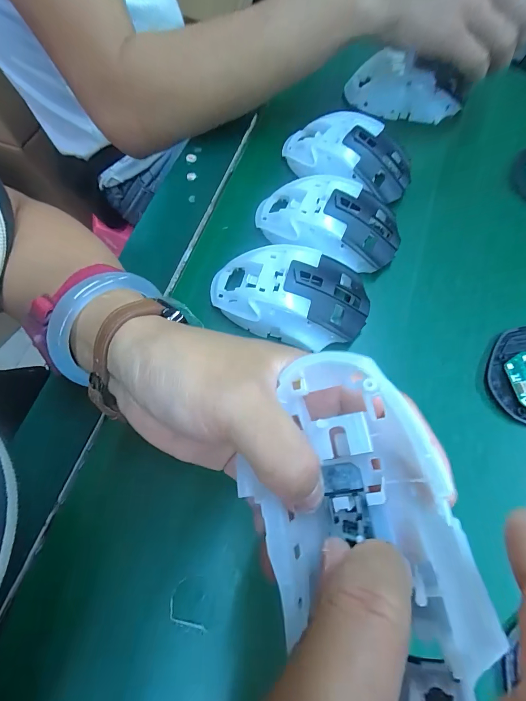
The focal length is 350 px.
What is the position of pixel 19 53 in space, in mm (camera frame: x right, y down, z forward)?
(-275, -335, 391)

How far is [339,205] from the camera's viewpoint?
25.9 cm

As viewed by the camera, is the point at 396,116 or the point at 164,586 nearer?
the point at 164,586

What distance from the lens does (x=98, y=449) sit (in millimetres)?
241

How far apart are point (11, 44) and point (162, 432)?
1.641 ft

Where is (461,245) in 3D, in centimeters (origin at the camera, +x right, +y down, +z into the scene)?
(16.5, -8.7, 28.7)

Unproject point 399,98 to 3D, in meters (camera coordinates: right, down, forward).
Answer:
(0.129, -0.238, 0.327)

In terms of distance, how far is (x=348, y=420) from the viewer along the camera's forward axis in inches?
5.20

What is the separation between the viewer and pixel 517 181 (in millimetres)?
303

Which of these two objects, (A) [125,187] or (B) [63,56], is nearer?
(B) [63,56]

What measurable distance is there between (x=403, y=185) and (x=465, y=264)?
3.33 inches

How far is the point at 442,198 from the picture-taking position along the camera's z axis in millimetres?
302

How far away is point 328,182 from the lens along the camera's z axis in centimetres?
27.3

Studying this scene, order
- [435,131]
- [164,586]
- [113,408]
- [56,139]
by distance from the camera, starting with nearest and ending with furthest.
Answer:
[113,408]
[164,586]
[435,131]
[56,139]

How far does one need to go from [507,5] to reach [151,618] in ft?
1.606

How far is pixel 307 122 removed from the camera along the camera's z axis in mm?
315

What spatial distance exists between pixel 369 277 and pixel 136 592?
26.8 cm

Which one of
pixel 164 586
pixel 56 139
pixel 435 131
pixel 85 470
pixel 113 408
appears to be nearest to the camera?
pixel 113 408

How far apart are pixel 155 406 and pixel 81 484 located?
0.496 feet

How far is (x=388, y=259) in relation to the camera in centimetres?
27.0

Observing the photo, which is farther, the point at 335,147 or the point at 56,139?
the point at 56,139

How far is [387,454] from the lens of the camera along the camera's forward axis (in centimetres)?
13.7

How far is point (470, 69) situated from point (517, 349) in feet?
0.758
